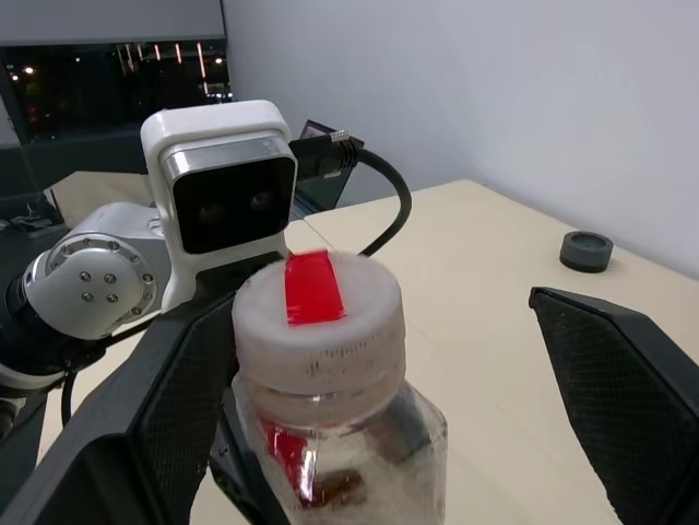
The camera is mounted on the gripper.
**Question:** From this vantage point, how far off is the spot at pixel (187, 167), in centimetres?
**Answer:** 11.4 cm

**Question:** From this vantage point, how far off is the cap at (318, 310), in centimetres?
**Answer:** 8.7 cm

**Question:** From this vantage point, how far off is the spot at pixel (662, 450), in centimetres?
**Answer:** 6.2 cm

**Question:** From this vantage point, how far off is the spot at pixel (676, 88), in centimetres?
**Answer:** 53.1 cm

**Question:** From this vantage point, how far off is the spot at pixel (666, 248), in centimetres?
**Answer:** 58.5 cm

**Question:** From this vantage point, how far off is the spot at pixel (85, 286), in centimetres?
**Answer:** 22.0 cm

